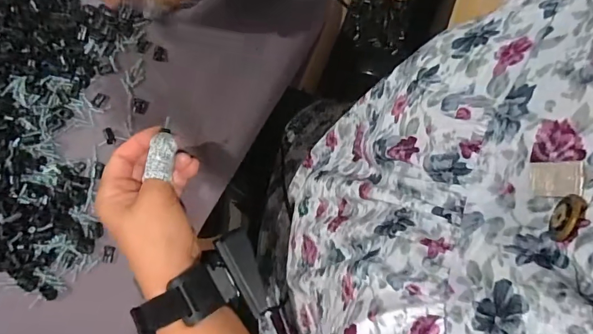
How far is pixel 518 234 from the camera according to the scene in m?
0.185

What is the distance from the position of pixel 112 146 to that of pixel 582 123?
361mm

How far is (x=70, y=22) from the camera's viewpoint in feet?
1.251

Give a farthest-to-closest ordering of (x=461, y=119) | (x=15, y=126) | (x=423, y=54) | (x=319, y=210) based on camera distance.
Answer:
1. (x=15, y=126)
2. (x=319, y=210)
3. (x=423, y=54)
4. (x=461, y=119)

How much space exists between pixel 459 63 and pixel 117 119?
1.004 feet

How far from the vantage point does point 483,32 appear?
0.232 meters

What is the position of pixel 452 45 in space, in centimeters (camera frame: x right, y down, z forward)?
(9.1, -7.1, 24.0)

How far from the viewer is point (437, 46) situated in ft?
0.813

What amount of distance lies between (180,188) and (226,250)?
0.250 feet

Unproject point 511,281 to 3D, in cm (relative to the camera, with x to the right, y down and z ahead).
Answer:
(8.7, 4.6, 17.1)

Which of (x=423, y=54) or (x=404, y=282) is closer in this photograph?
(x=404, y=282)

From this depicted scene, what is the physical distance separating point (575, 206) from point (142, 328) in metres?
0.274

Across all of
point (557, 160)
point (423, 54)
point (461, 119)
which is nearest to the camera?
point (557, 160)

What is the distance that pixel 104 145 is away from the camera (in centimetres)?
38.0

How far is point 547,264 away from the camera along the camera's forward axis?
17.1 centimetres

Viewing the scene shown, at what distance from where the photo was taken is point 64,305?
1.177ft

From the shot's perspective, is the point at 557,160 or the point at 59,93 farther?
the point at 59,93

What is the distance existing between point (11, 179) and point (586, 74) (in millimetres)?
419

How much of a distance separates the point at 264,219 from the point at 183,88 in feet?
0.569

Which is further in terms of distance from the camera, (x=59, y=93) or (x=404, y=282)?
(x=59, y=93)

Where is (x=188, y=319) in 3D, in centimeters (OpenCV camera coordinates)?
(-7.6, 10.7, 28.1)

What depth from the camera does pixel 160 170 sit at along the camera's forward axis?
31.4 centimetres

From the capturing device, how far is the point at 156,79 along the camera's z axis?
1.284ft
